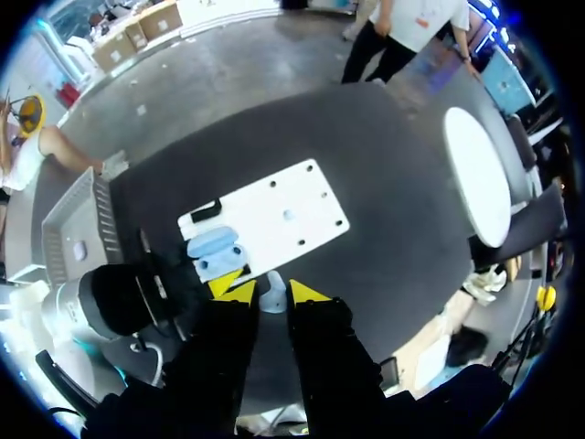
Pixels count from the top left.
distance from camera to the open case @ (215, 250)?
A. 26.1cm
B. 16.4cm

B.

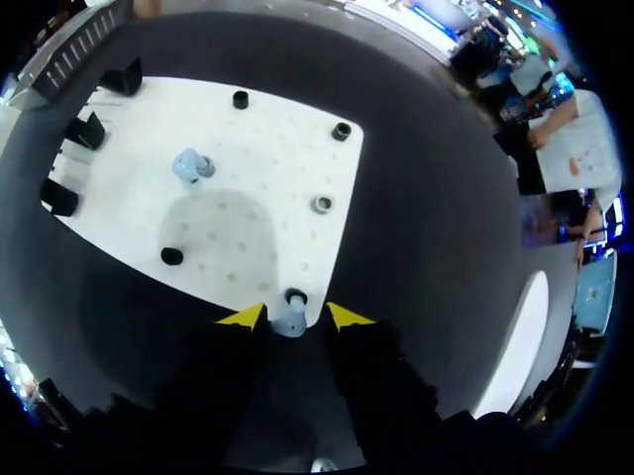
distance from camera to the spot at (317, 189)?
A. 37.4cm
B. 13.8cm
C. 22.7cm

B.

